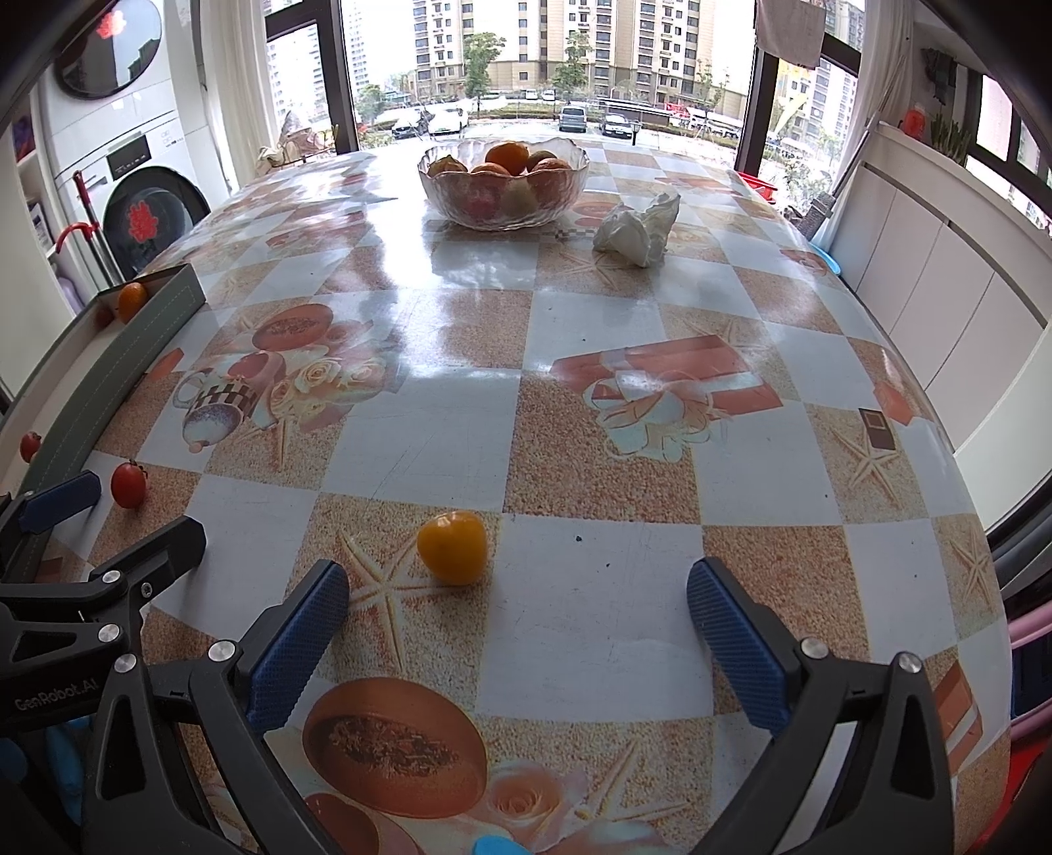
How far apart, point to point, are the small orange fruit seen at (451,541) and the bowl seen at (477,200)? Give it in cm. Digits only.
21.3
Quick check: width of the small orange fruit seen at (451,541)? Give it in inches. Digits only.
0.8
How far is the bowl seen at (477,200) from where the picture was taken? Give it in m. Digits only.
0.217
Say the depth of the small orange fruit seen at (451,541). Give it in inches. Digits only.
4.1
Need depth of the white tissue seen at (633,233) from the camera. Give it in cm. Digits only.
19.6
